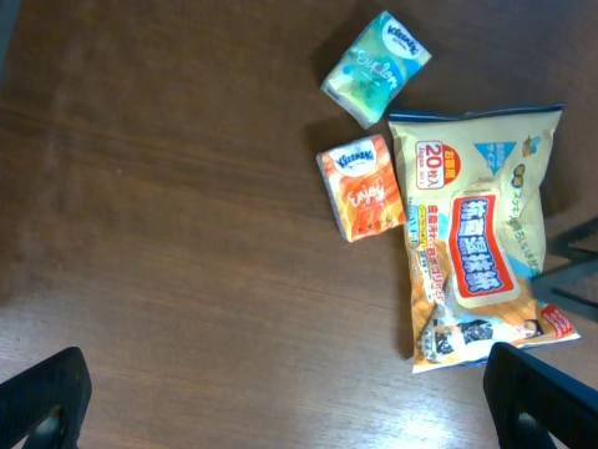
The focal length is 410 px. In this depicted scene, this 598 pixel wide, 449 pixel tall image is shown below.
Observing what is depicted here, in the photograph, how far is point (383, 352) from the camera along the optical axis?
36.2 cm

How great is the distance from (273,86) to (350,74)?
65 millimetres

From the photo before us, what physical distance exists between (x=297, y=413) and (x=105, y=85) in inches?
12.49

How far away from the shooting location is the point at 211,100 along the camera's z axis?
1.067 ft

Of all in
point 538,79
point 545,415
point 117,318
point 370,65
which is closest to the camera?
point 545,415

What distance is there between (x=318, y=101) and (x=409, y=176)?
9.7cm

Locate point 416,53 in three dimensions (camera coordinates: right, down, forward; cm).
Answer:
(9.0, -13.2, 31.2)

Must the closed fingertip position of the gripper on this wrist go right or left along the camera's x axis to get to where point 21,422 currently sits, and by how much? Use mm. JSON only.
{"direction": "left", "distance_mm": 47}

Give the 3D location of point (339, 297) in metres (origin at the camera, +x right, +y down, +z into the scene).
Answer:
(0.035, 0.063, 0.352)

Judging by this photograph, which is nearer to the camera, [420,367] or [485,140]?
[485,140]

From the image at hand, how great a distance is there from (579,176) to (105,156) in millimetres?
416

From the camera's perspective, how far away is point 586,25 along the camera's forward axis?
0.363 metres

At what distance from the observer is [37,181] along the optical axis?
1.023 feet

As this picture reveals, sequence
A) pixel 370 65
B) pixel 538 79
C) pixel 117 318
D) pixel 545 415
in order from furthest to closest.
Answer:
pixel 538 79
pixel 117 318
pixel 370 65
pixel 545 415

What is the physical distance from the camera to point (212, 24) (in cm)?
32.1

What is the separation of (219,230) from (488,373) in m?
0.264

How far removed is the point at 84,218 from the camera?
1.046 ft

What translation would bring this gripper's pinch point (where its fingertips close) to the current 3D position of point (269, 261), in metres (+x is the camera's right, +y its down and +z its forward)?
(-0.022, -0.003, 0.247)

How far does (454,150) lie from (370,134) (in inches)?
2.71

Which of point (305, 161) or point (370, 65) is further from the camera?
point (305, 161)

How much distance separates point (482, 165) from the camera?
0.324 meters

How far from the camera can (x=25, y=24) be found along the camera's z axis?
30.2 cm

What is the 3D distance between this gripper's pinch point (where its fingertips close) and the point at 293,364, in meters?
0.271

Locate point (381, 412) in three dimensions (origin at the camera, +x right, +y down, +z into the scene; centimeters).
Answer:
(7.5, 17.0, 36.7)

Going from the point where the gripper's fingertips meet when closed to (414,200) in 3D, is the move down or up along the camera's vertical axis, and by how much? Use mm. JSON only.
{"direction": "up", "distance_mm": 53}

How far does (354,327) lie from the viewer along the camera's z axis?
35.6 centimetres

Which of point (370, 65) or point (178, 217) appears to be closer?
point (370, 65)
